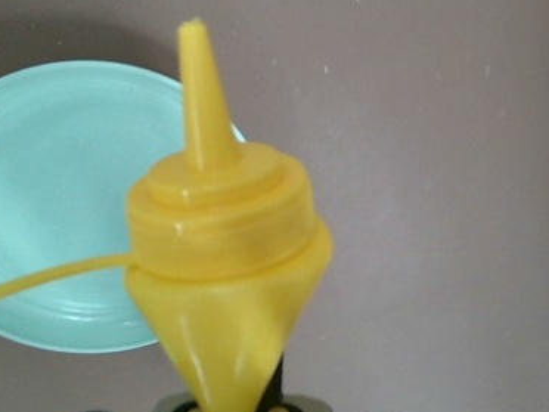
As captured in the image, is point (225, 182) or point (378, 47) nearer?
point (225, 182)

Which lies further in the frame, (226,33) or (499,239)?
(499,239)

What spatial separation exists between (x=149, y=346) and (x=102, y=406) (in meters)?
0.067

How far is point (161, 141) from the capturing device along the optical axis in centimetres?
34.2

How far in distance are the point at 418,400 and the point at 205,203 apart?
1.559ft

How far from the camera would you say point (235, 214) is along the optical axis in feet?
0.377

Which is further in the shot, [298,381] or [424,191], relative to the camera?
[298,381]

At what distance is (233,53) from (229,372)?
0.803ft

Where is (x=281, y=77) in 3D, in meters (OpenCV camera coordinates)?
(0.004, -0.079, 0.344)

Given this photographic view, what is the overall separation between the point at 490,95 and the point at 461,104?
0.072 ft

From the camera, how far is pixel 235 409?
117 millimetres

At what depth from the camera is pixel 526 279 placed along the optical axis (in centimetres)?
48.0

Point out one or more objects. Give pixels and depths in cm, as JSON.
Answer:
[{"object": "bottle", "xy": [228, 237], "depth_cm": 11.7}]

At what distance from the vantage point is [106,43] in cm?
31.2

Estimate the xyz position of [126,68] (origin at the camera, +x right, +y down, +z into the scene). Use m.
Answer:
(-0.077, -0.071, 0.294)

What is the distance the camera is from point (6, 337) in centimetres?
40.0

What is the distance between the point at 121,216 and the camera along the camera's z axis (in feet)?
1.195

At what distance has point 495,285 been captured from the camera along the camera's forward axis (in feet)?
1.561
